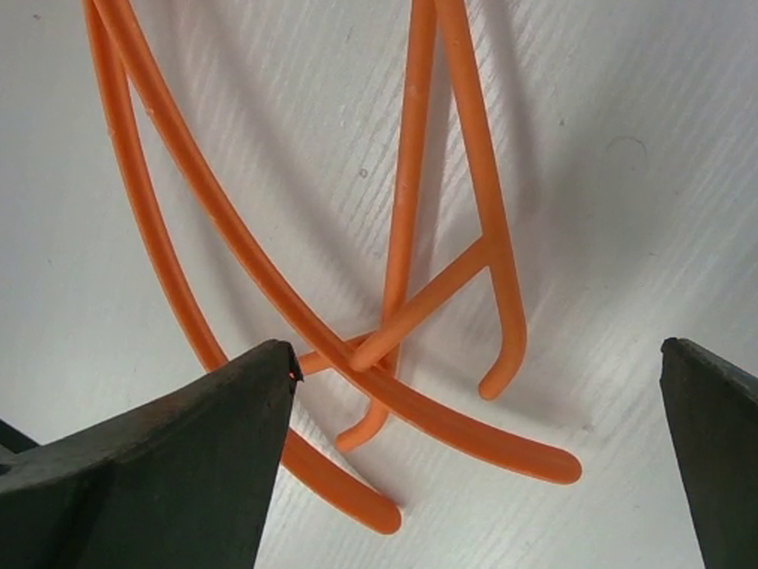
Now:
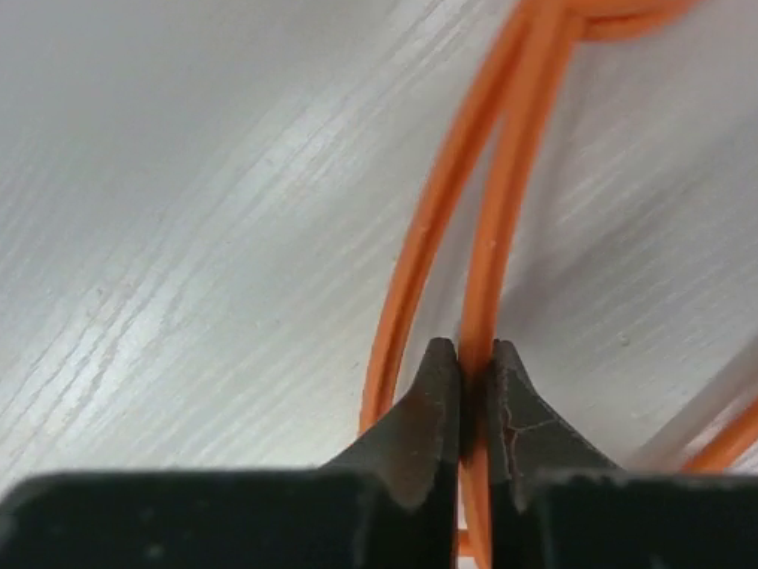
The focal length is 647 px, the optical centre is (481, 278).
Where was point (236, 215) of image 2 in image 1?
[100, 172]
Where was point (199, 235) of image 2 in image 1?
[86, 195]
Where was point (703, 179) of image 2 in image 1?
[356, 21]
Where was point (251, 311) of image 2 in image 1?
[135, 241]
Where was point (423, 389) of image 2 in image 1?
on the gripper
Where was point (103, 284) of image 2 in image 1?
[50, 254]
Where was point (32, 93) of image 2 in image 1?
out of view
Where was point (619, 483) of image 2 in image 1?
on the gripper
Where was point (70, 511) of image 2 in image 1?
on the gripper
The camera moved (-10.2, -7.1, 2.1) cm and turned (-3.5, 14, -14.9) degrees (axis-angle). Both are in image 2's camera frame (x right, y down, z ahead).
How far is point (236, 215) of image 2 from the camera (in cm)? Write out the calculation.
Match in image 1: (100, 172)
Lens distortion: small
Without the rotation = (100, 172) rotated by (3.5, -14, 14.9) degrees = (-104, -34)
Disparity in x = -104 - 236 = -340 px
Pixels from centre = -104 - 481 = -585 px
Depth = (focal length · move right - pixels from centre · move ahead) / disparity = (647 · (-10.2) - (-585) · 2.1) / (-340) = (-6599.4 - (-1228.5)) / (-340) = -5370.9 / (-340) = 15.8 cm
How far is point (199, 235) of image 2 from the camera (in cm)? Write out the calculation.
Match in image 1: (86, 195)
Lens distortion: small
Without the rotation = (86, 195) rotated by (3.5, -14, 14.9) degrees = (-131, -13)
Disparity in x = -131 - 199 = -330 px
Pixels from centre = -131 - 481 = -612 px
Depth = (focal length · move right - pixels from centre · move ahead) / disparity = (647 · (-10.2) - (-612) · 2.1) / (-330) = (-6599.4 - (-1285.2)) / (-330) = -5314.2 / (-330) = 16.1 cm
